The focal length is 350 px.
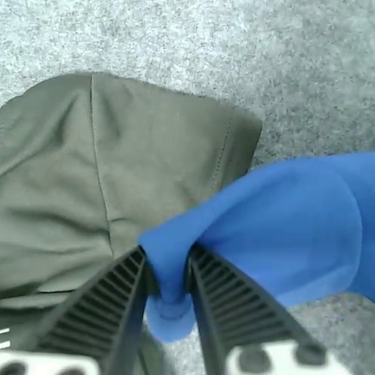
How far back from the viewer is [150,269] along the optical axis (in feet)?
0.394

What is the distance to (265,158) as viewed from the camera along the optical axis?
20.3 centimetres

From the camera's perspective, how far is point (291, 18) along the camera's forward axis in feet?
0.608

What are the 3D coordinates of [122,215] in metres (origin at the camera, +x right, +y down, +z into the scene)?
(-0.037, 0.016, 0.201)

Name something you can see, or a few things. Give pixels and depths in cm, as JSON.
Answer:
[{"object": "crumpled olive shirt", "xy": [92, 180], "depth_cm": 19.5}]

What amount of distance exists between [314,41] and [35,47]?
0.149m

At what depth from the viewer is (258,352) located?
7.5 cm

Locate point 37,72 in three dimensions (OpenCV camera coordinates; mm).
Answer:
(-83, -64, 194)

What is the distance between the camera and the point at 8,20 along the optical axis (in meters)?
0.189

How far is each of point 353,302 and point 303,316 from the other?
0.030 m

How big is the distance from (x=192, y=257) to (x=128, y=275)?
2.3 centimetres

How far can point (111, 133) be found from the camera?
0.193 meters

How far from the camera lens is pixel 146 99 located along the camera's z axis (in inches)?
7.69

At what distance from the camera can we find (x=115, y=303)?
0.315 ft

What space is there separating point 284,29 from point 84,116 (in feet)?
0.380
